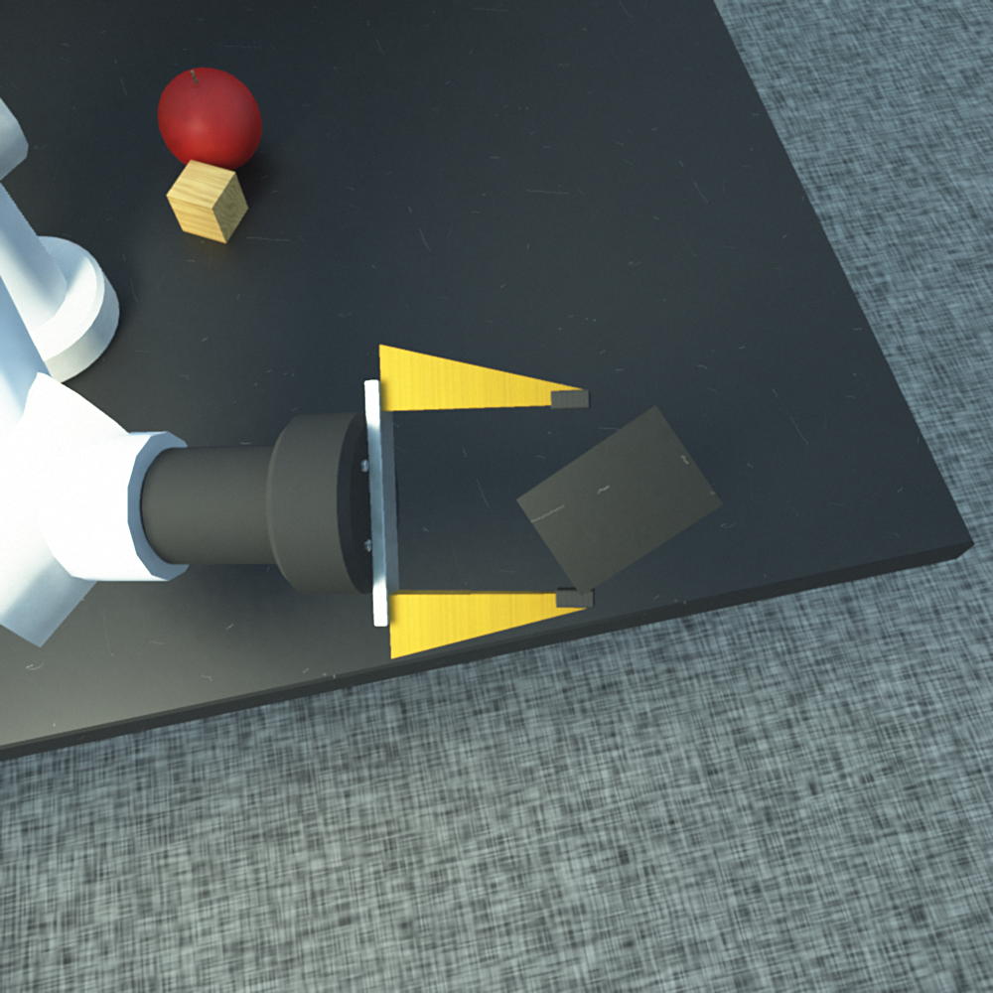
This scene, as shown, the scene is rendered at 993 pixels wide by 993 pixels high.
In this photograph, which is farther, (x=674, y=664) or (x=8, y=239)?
(x=674, y=664)

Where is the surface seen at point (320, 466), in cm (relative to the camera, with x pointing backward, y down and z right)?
(-36.0, -1.2, -7.1)

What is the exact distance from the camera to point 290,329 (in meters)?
0.658

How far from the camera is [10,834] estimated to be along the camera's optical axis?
130.5 cm

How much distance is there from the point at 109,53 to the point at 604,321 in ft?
1.678

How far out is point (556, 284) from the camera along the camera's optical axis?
0.674 metres

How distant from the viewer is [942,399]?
1.606m

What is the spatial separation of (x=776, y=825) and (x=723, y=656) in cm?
25.5

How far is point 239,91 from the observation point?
2.231 ft

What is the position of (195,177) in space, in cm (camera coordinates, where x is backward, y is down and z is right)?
(-67.3, -24.0, -22.7)

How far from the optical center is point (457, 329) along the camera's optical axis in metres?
0.657

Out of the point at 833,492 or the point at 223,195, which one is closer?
the point at 833,492

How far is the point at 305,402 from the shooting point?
63.1 cm

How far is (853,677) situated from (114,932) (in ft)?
3.757

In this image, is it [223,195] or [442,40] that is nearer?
[223,195]

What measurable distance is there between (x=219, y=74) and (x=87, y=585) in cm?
44.5

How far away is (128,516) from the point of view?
380 millimetres
